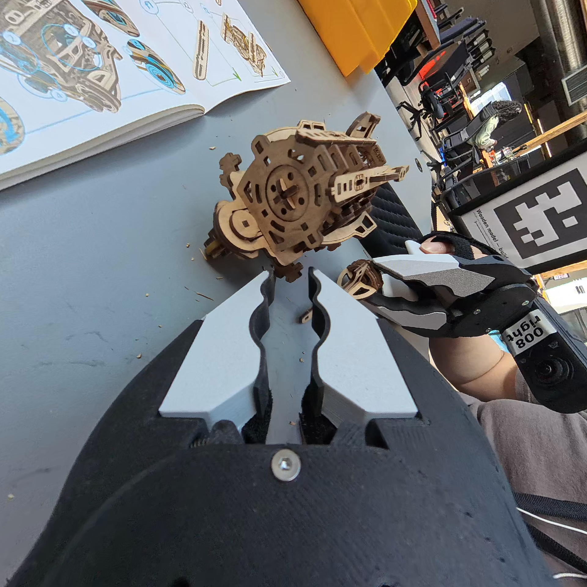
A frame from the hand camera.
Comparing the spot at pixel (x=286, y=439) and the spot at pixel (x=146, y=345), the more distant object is the spot at pixel (x=286, y=439).
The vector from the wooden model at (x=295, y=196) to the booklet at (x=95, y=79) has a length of one hundred four millimetres.
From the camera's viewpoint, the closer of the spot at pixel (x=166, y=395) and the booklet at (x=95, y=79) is the spot at pixel (x=166, y=395).
